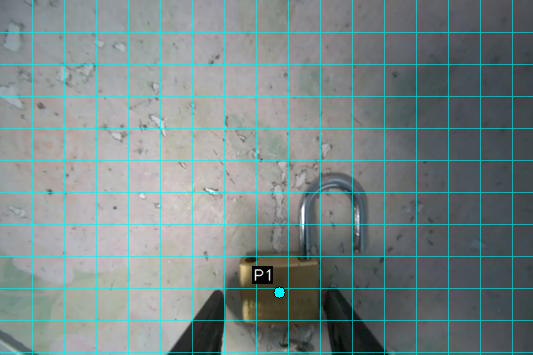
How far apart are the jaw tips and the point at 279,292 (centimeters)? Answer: About 1.1 cm straight-line.
